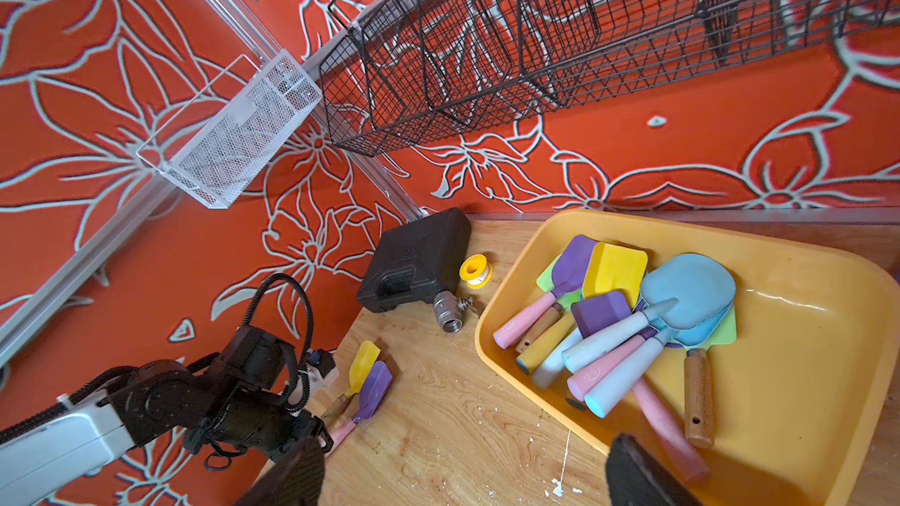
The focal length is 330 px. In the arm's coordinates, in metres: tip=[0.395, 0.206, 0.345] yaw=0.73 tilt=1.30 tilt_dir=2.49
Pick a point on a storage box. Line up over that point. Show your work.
Storage box: pixel (803, 386)
Where the gripper would land: below the image
Error right in the image ≈ 0.154 m
Error up in the image ≈ 0.114 m
Image right, in the arm's axes = (cos(yaw), sin(yaw)) = (cos(0.73), sin(0.73)) = (0.745, 0.667)
Image up, in the arm's axes = (-sin(yaw), cos(yaw)) = (-0.667, 0.745)
Move = error right · image right + error up · image up = 0.154 · (0.745, 0.667) + 0.114 · (-0.667, 0.745) = (0.039, 0.188) m
Target = tip + move = (0.395, 0.206) + (0.039, 0.188) = (0.434, 0.394) m
Distance to move = √(0.039² + 0.188²) = 0.192 m
Lined up to begin with (within 0.02 m)? 0.192 ≥ 0.02, so no
